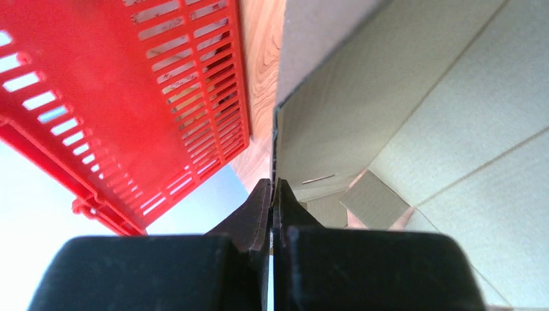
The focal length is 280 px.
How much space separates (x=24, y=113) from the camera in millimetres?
206

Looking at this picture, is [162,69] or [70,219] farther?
[70,219]

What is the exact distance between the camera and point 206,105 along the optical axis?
342 mm

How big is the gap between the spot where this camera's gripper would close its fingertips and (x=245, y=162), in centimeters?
46.3

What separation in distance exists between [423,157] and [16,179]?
888 millimetres

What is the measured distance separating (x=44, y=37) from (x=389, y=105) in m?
0.23

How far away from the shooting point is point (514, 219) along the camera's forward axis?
0.16m

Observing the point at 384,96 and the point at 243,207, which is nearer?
the point at 243,207

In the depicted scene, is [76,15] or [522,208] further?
[76,15]

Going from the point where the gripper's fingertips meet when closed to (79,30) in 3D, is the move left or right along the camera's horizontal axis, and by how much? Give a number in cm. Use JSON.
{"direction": "left", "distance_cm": 13.4}

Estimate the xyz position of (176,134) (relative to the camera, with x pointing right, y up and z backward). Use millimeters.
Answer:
(-116, 24, -338)

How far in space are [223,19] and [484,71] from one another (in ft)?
0.77

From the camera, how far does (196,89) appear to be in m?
0.32

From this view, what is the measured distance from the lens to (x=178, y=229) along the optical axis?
73.3 cm

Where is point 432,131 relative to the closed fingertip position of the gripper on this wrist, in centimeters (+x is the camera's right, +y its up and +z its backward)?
(10.8, 3.2, -2.5)

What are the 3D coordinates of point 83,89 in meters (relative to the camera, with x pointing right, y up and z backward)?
(-0.156, 0.053, -0.228)

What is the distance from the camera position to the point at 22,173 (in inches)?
27.09

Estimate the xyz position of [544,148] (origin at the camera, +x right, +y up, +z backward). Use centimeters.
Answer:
(12.7, 0.3, -12.9)

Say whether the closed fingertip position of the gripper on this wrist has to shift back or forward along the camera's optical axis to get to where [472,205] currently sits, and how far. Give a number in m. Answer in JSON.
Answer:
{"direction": "forward", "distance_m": 0.028}

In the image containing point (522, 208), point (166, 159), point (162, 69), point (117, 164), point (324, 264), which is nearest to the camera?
point (324, 264)

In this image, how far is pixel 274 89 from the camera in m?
0.33

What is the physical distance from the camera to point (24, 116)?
207 millimetres

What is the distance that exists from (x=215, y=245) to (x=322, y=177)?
0.19m

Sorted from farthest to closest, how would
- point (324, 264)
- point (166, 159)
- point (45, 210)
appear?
point (45, 210) → point (166, 159) → point (324, 264)

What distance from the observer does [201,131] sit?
1.197 ft

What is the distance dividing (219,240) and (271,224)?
5.6 cm

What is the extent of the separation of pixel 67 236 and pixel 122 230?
1.467 feet
